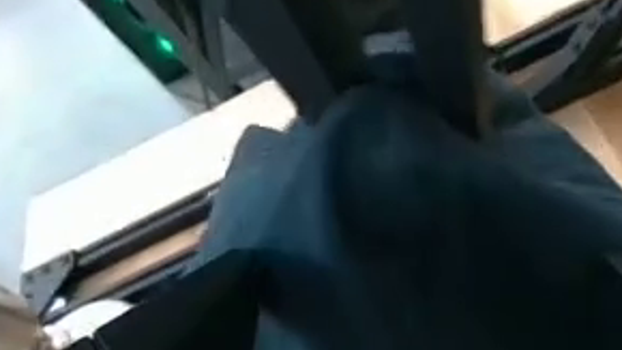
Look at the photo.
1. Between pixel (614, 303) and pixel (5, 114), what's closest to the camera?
pixel (614, 303)
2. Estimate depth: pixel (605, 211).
9.8 centimeters
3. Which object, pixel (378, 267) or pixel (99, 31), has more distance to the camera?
pixel (99, 31)
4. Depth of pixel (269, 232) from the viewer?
10.6 centimeters
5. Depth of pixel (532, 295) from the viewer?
9.7 centimeters
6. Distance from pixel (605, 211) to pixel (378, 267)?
3.4 centimeters
